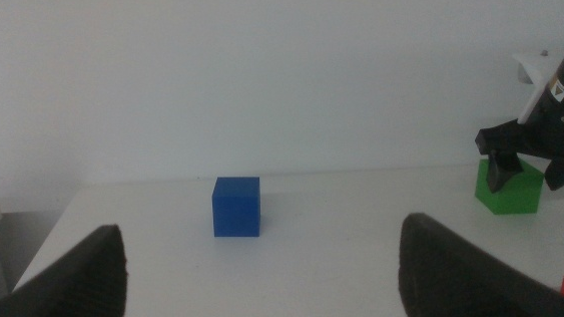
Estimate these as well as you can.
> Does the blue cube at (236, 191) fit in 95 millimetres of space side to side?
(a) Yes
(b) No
a
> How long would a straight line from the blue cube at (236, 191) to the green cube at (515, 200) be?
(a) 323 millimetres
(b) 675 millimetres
a
